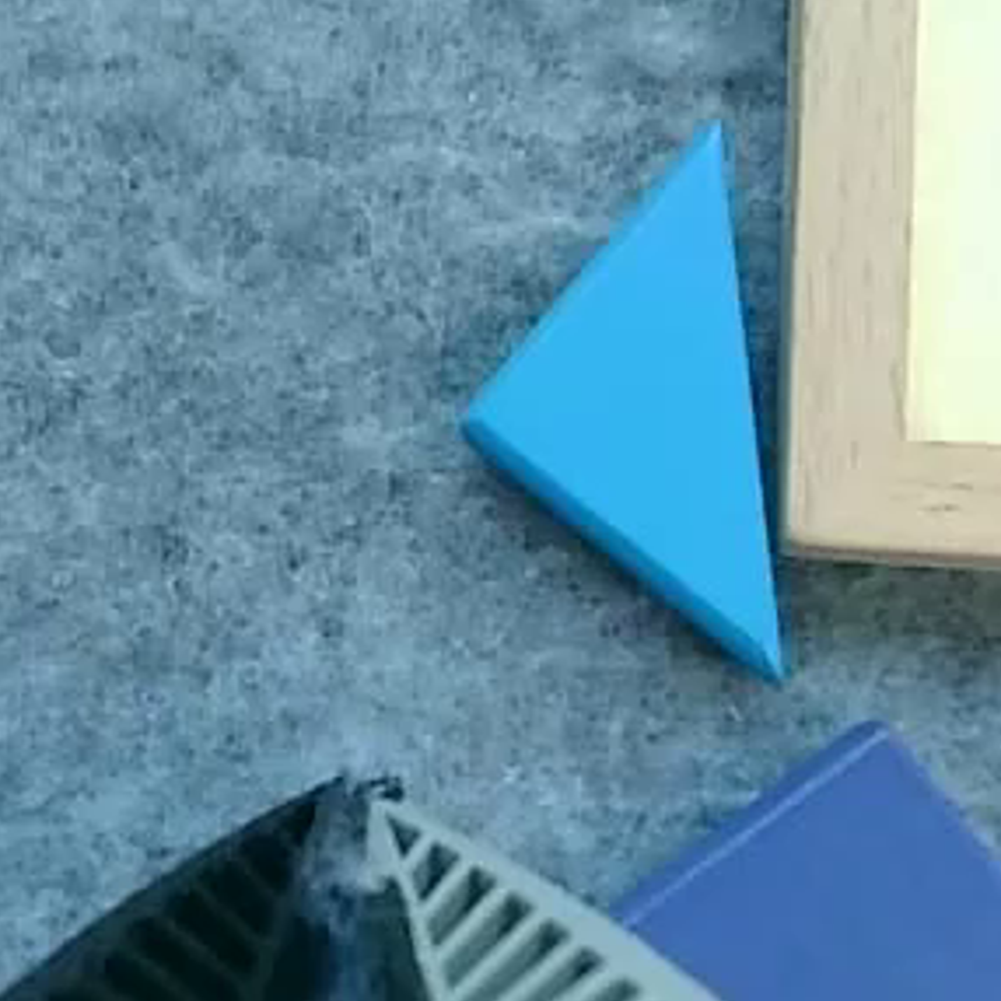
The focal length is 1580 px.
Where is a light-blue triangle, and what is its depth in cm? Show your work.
Location: (617, 414)
Edges: (466, 432), (752, 401)
Apparent size = sqrt((752 - 466)^2 + (432 - 401)^2) = 288 px
Real size: about 2.3 cm
Depth = focal length * real size / apparent size = 1580 * 2.3 / 288 = 12.6 cm
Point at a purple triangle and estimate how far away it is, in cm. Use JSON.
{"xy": [848, 915], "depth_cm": 12.0}
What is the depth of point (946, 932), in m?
0.119
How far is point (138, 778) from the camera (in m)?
0.136
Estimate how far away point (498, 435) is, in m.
0.128
